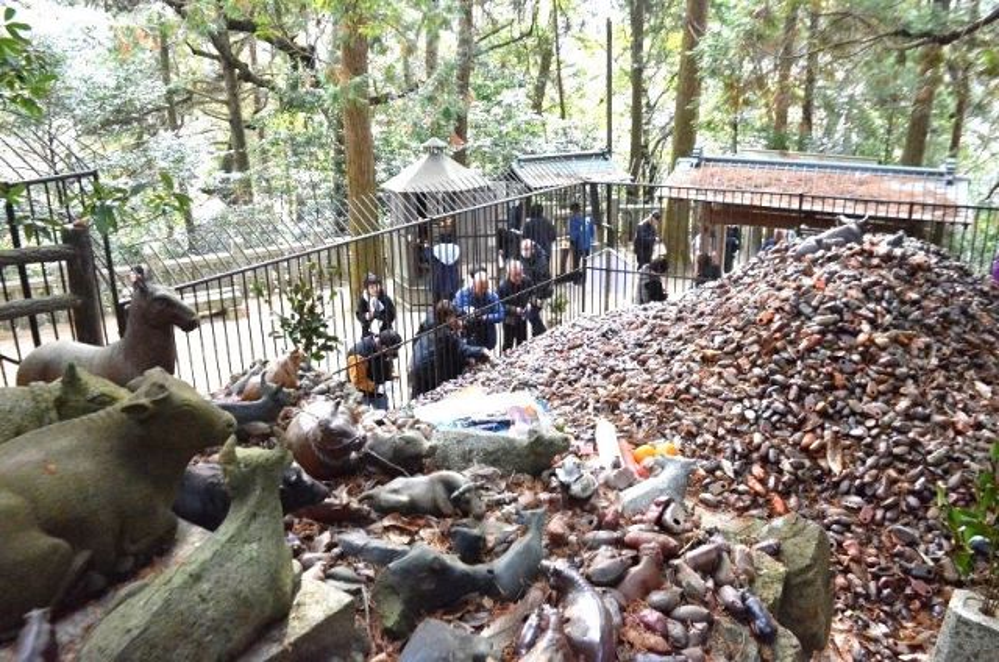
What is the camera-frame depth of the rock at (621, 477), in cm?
316.4
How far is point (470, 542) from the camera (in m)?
2.250
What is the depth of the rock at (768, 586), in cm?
262.9
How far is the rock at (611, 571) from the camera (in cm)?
225.6
